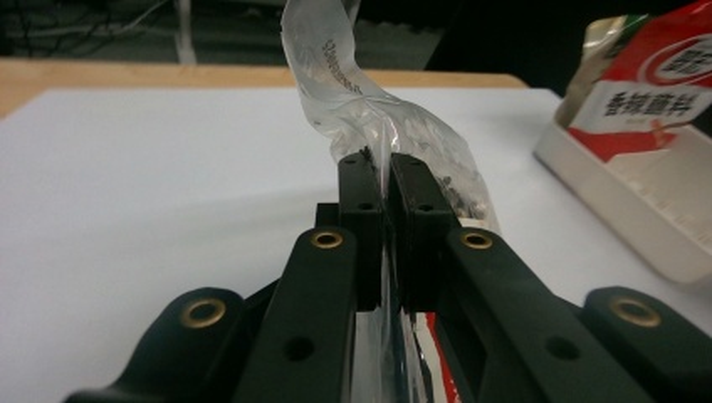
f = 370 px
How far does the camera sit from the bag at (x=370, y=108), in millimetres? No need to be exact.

Approximately 139 millimetres.

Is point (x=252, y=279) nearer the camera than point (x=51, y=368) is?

No.

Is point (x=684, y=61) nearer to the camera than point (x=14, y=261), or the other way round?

Point (x=14, y=261).

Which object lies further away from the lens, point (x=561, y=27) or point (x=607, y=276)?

Point (x=561, y=27).

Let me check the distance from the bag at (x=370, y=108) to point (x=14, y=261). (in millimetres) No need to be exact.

Approximately 218 millimetres.

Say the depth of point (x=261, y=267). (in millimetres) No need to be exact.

Approximately 237 millimetres.

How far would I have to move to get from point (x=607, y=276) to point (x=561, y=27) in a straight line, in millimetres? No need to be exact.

Approximately 1133 millimetres.

